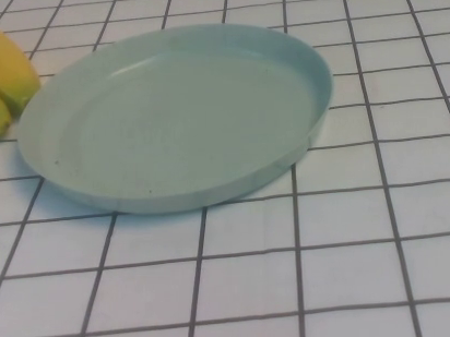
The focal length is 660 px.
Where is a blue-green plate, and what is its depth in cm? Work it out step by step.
Position in the image: (180, 115)
Edge pixels: (19, 150), (332, 90)
Apparent size = sqrt((332 - 19)**2 + (150 - 90)**2) = 319 px
Real size ~ 19.5 cm
Distance from the camera = focal length * real size / apparent size = 660 * 19.5 / 319 = 40.3 cm
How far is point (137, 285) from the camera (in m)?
0.331
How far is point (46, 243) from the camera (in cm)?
36.1
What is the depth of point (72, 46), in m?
0.554
